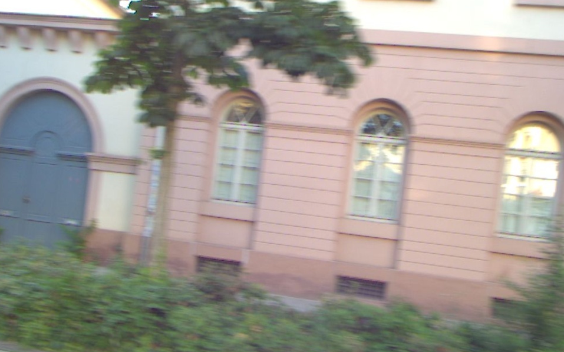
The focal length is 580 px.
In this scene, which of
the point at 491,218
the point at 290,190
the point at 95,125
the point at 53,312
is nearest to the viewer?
the point at 53,312

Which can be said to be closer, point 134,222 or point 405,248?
point 405,248

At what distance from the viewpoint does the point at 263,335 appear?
21.7 ft

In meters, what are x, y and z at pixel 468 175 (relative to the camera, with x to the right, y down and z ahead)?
(3.72, -0.01, 11.59)

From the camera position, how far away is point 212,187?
1306 centimetres

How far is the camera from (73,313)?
20.0 feet

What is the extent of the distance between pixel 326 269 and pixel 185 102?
567 centimetres

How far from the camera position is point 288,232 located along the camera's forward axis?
12.2m

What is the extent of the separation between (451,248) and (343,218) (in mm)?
2280

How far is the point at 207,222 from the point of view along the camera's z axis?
12.9m

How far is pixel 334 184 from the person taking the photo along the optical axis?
478 inches

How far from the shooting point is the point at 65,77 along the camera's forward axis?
14198 mm

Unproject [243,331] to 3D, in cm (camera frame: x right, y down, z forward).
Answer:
(-46, 175, 670)

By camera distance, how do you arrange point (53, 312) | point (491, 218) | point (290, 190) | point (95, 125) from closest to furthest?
1. point (53, 312)
2. point (491, 218)
3. point (290, 190)
4. point (95, 125)

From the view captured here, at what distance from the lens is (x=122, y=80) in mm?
8529

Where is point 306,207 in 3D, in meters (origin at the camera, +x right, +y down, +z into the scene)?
(0.51, 0.64, 12.22)

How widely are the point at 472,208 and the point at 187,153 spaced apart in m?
6.12

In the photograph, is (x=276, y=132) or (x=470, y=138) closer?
(x=470, y=138)

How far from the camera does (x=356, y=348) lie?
6.74 metres

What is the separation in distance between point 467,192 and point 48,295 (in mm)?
8208

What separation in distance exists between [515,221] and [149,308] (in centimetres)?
843

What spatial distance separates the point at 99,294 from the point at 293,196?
20.7ft

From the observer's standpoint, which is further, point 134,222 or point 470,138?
point 134,222
